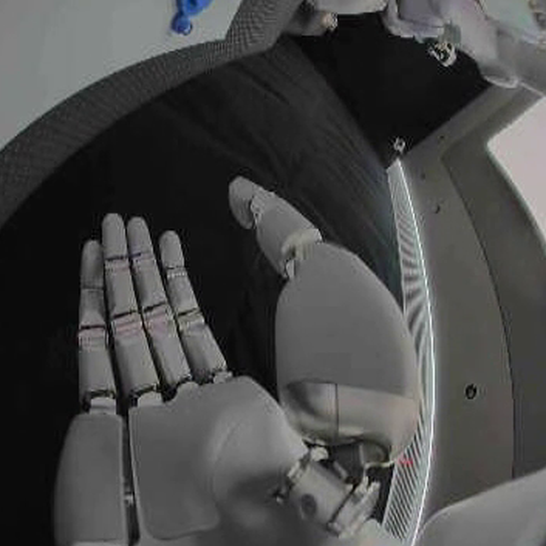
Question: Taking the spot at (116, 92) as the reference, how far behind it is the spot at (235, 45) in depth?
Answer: 198 millimetres

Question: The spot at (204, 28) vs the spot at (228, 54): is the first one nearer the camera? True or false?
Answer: True

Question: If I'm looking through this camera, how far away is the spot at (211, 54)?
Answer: 295 millimetres

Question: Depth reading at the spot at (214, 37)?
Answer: 250 millimetres

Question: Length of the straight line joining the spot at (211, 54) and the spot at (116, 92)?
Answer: 224 millimetres

